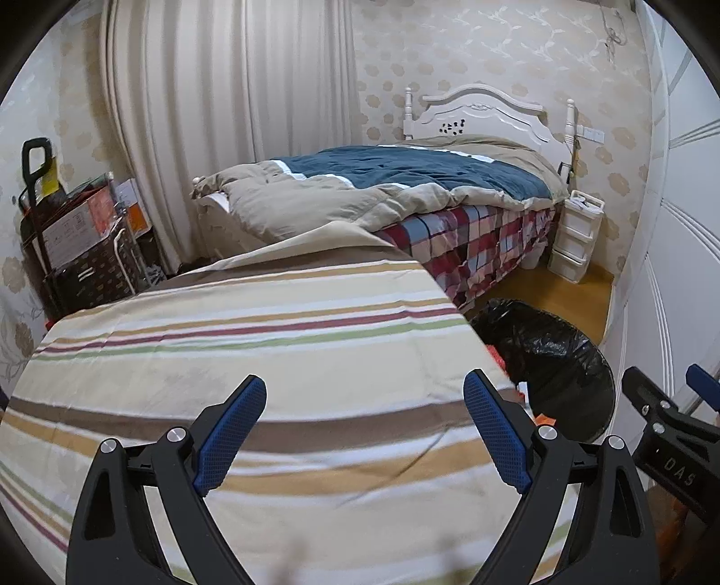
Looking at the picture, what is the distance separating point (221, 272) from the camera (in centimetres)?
40.2

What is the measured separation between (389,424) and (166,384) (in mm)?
226

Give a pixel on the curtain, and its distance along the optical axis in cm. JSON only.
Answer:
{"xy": [225, 90], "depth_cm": 129.9}

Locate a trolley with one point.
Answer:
(86, 234)

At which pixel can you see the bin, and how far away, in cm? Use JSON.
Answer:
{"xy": [554, 356], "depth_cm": 37.5}

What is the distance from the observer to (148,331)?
0.968 feet

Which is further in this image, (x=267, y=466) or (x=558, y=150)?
(x=558, y=150)

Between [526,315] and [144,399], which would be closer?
[144,399]

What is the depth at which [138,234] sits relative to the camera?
1225 millimetres

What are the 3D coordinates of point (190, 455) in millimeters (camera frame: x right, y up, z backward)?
(-51, -45, -61)

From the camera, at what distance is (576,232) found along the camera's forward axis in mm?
1308

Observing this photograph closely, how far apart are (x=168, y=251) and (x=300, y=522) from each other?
1959 mm

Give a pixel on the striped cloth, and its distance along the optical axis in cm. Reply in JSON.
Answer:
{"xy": [270, 342], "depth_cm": 27.8}

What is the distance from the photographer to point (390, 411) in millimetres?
208

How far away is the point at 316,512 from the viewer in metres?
0.143

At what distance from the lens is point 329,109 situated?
6.284ft

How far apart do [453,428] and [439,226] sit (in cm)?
55.4

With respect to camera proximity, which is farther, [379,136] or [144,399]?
[379,136]

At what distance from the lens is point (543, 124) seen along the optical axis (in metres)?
1.367

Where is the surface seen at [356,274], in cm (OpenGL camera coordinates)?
(-0.7, 3.9, -38.0)

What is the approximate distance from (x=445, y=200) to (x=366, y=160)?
785 mm
